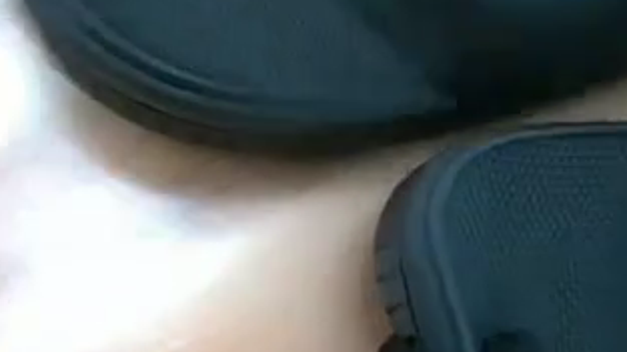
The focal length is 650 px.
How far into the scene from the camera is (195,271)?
0.377 ft

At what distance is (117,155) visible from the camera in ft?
0.391

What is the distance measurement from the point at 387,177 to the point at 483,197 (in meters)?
0.021

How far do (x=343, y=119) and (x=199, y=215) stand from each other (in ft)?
0.106

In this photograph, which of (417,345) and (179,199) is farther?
(179,199)

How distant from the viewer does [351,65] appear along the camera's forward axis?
0.350 ft

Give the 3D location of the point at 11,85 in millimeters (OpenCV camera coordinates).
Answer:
(-51, -15, 120)

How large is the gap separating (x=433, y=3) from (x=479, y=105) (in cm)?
2.6

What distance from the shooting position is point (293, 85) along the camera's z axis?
0.340ft

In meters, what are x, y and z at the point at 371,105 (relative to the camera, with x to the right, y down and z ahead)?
(0.010, -0.011, 0.106)

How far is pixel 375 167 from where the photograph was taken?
0.418 ft

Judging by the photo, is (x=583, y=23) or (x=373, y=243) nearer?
(x=583, y=23)

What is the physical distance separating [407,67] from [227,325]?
53 mm

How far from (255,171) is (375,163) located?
0.076ft

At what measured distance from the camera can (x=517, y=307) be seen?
0.356 feet

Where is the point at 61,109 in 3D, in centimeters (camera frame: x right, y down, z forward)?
(-4.3, -1.1, 12.0)

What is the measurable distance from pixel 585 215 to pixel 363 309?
0.148ft

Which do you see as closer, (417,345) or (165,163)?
(417,345)

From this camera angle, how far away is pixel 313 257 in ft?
0.393

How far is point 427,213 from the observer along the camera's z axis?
0.352 feet

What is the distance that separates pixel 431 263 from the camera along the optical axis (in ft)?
0.333
